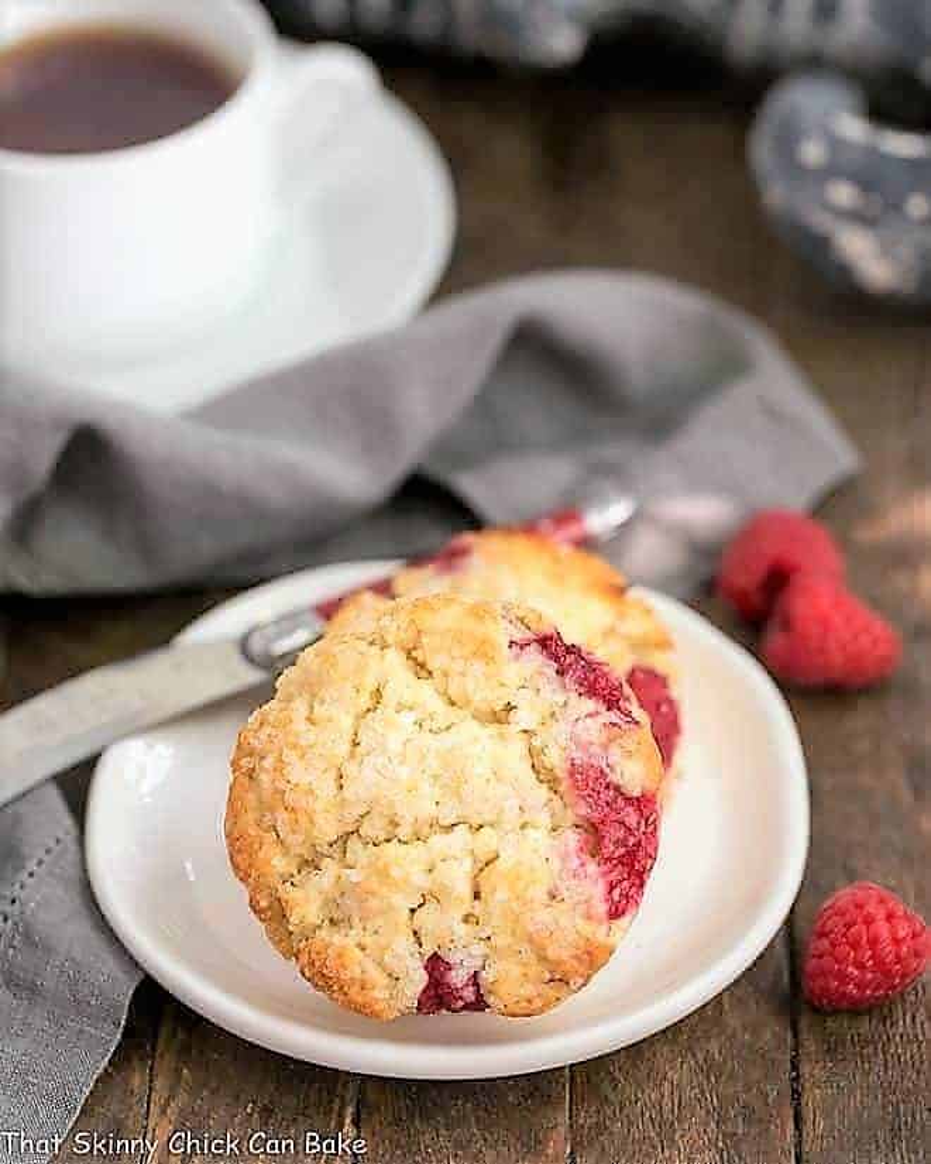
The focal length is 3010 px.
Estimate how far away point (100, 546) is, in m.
0.665
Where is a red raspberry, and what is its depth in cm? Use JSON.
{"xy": [828, 637], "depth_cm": 64.1}
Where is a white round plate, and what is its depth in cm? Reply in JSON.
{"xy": [611, 1013], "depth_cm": 55.7}
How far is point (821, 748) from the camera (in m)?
0.637
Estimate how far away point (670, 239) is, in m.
0.777
